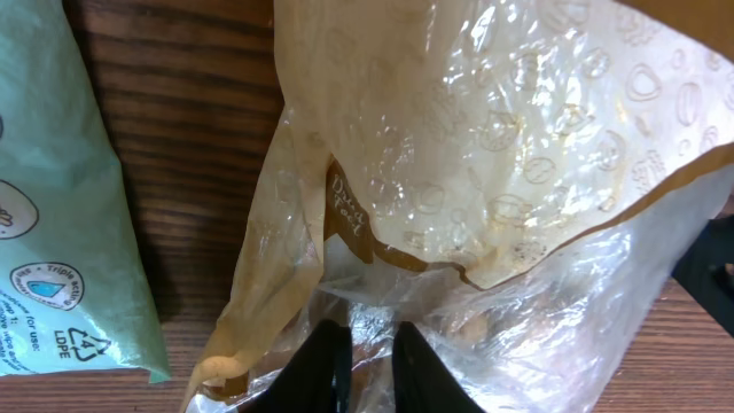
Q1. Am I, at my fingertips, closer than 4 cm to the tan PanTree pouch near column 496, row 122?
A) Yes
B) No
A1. B) No

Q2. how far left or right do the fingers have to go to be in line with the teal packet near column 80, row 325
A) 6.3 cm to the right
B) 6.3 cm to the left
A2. B) 6.3 cm to the left

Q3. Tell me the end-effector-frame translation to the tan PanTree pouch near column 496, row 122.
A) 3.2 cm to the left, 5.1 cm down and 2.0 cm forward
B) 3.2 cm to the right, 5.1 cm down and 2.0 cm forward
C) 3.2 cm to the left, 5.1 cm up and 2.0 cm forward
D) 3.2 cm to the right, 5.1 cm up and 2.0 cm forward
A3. D) 3.2 cm to the right, 5.1 cm up and 2.0 cm forward

